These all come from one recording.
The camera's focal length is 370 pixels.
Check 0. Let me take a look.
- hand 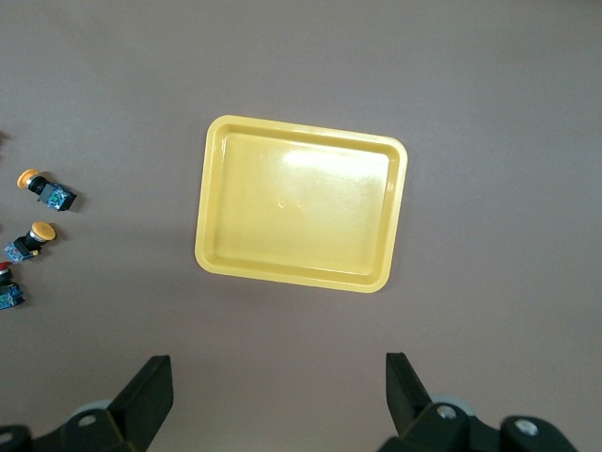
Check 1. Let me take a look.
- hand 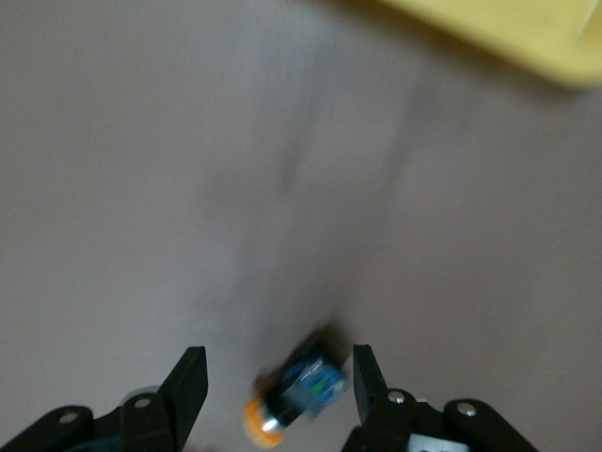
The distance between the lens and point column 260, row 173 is 25 centimetres.
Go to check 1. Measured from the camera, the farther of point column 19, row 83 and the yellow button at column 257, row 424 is the yellow button at column 257, row 424.
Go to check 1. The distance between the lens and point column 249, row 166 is 24 centimetres.
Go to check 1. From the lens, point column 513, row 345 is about 29 centimetres away.
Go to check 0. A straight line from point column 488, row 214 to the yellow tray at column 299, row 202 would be 33 centimetres long.
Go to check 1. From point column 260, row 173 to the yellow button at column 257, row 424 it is 18 centimetres.
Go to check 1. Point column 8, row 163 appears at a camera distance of 24 centimetres.
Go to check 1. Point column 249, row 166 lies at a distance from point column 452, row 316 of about 19 centimetres.
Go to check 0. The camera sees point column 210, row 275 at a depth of 65 centimetres.
